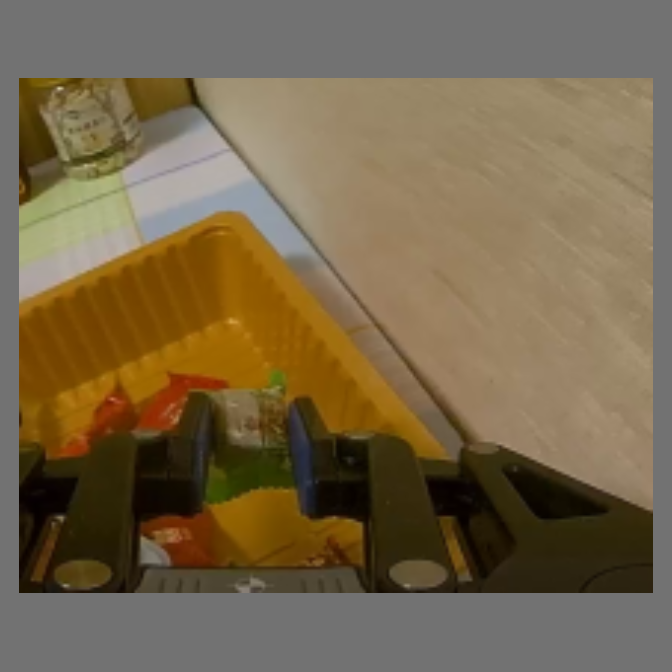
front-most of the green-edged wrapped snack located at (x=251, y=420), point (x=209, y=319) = the green-edged wrapped snack located at (x=251, y=420)
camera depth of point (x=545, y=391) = 21.4 centimetres
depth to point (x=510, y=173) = 17.9 centimetres
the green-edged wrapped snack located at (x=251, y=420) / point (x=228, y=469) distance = 1.3 centimetres
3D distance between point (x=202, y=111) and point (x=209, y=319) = 37.0 centimetres
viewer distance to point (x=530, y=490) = 8.6 centimetres
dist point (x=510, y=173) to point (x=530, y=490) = 12.4 centimetres
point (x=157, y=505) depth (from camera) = 9.0 centimetres
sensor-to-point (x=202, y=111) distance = 63.7 centimetres
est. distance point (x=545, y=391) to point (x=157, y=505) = 16.6 centimetres
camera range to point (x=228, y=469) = 13.3 centimetres
